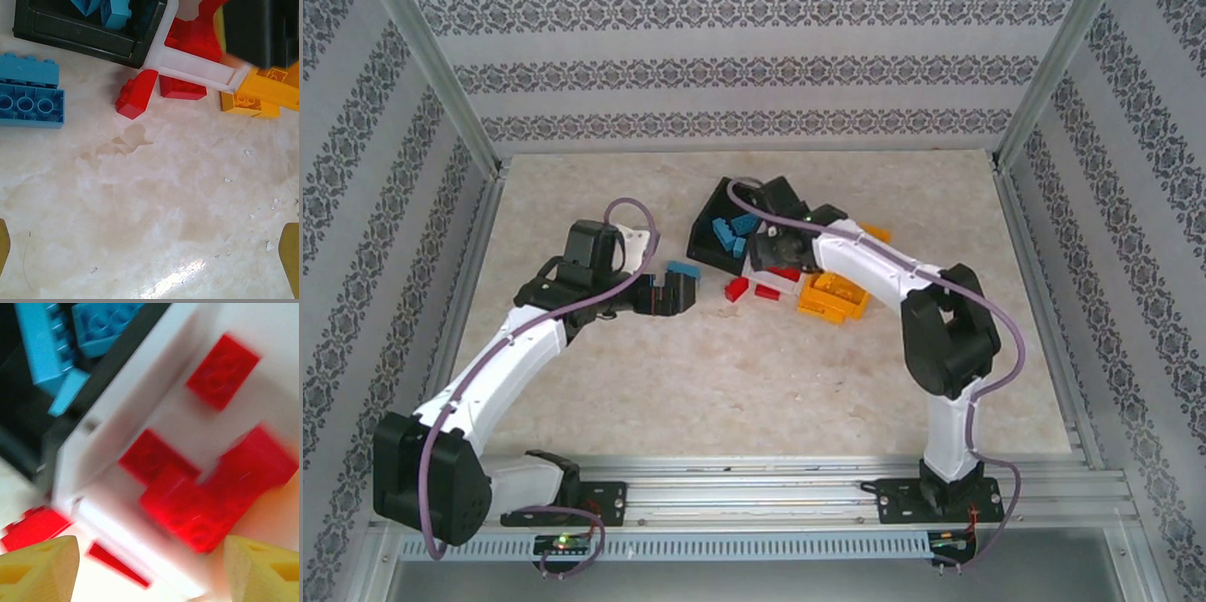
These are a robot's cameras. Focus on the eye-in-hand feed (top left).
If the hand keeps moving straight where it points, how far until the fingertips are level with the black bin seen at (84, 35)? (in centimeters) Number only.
18.8
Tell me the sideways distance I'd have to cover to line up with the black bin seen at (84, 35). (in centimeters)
left: 5.4
